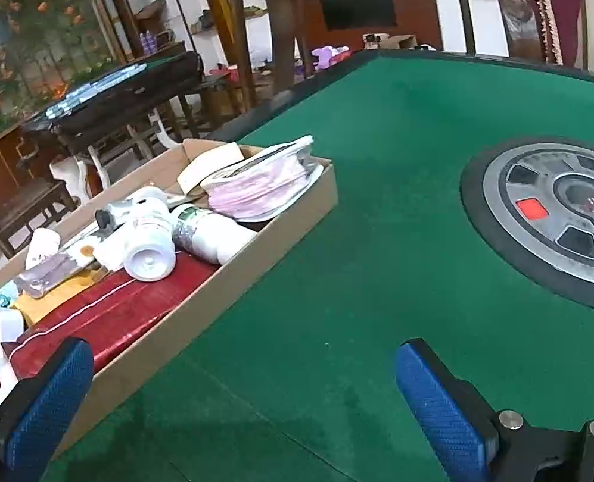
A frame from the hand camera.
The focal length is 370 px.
- which of point (209, 403) and the pouch at (255, 186) does the camera see from farther away
- The pouch at (255, 186).
- Say whether point (255, 129) sits closer to the lens than the box at (190, 317) does. Yes or no?
- No.
- how far between the box at (190, 317) and the green table at (369, 299)
I need it in cm. Say it as you would aloud.
- Ten centimetres.
- Depth of the green table at (369, 299) from the viewer (cm)? Say it as you would aloud.
- Twenty-one centimetres.
- Report the depth value at point (369, 275). I need it in cm. Say it as you would aloud.
- Twenty-three centimetres.
- Which is the more distant of point (252, 369) and point (232, 56)?
- Point (232, 56).
- What's the distance to point (58, 24) from the camera position (cm)? Say it as you would aloud.
- Two hundred seventeen centimetres.
- Please tell me the depth of point (168, 338) as seen from the camera. I need it in cm. Say it as you would aloud.
- Nineteen centimetres.
